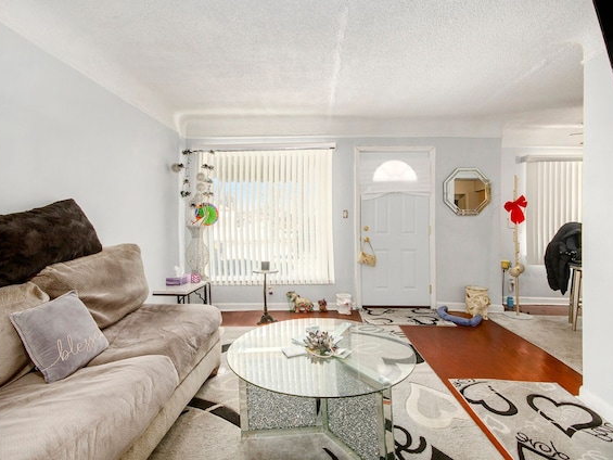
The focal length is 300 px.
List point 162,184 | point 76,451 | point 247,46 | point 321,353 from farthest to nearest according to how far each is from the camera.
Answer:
point 162,184 > point 247,46 > point 321,353 > point 76,451

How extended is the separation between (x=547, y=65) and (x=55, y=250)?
3853 mm

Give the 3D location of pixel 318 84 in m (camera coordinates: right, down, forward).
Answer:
(0.12, -1.40, 2.88)

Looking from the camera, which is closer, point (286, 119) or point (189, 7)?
point (189, 7)

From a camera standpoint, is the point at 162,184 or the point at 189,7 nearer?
the point at 189,7

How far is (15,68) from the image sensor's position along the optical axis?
1.86 metres

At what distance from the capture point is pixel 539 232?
4.20 metres

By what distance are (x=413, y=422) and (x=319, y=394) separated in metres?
0.83

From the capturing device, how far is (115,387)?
4.08ft

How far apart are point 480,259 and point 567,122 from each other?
207 centimetres

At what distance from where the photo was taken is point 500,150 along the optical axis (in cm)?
388

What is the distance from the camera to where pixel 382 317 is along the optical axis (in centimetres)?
367

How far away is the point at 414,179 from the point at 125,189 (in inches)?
132

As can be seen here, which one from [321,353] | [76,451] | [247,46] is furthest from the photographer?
[247,46]

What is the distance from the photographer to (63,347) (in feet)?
4.66

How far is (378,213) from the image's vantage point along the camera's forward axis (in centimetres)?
405

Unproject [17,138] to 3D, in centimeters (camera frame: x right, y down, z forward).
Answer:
(-174, -56, 187)

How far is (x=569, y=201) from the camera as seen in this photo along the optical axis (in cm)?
414

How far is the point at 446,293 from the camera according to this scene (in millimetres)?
3960

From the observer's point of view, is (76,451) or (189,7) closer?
(76,451)

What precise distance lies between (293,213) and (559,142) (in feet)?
12.8

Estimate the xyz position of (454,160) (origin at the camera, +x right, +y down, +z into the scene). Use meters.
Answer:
(1.95, -0.92, 3.94)

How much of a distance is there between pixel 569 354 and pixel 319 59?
3.31 m
